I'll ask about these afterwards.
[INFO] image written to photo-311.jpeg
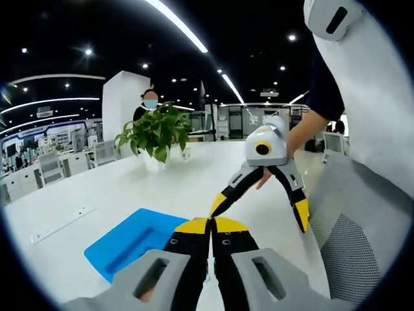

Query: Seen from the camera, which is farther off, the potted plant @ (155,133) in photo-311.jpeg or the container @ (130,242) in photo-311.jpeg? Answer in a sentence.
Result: That would be the potted plant.
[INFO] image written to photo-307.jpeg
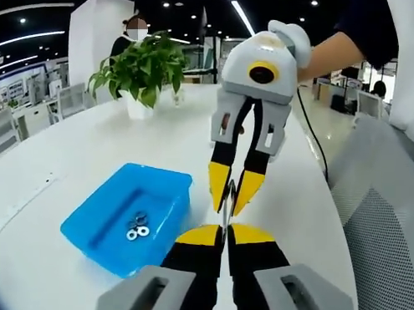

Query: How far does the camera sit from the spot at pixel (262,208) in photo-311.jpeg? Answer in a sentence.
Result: That's 31cm.
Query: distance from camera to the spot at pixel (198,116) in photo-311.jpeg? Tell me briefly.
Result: About 545cm from the camera.
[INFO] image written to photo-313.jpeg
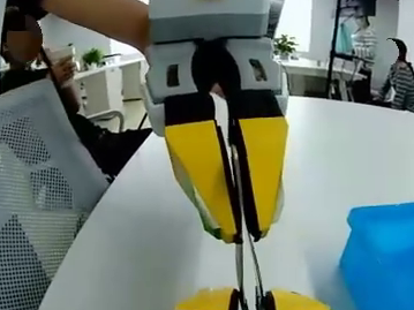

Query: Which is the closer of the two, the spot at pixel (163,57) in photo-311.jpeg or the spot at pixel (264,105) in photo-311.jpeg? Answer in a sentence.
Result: It looks like the spot at pixel (163,57) in photo-311.jpeg is nearer.
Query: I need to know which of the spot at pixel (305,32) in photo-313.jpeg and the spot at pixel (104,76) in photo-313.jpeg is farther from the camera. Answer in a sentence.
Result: The spot at pixel (305,32) in photo-313.jpeg is the more distant one.
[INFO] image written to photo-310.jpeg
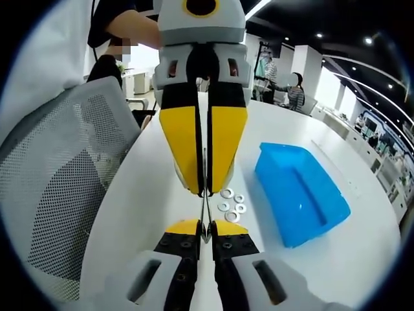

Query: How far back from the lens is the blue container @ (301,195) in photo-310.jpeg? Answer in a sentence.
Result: It's roughly 20cm from the lens.
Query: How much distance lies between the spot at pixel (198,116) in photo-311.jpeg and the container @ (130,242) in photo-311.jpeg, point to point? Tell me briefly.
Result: About 557cm apart.
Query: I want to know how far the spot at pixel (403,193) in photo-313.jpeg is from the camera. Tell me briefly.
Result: Depth: 24cm.
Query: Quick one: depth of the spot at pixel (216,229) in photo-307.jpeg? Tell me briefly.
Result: 10cm or so.
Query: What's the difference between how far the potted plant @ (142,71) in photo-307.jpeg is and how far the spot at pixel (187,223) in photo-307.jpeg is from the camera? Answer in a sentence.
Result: The potted plant @ (142,71) in photo-307.jpeg sits 28cm further back.
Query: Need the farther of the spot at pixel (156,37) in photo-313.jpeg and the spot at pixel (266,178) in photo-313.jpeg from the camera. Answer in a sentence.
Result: The spot at pixel (156,37) in photo-313.jpeg is more distant.
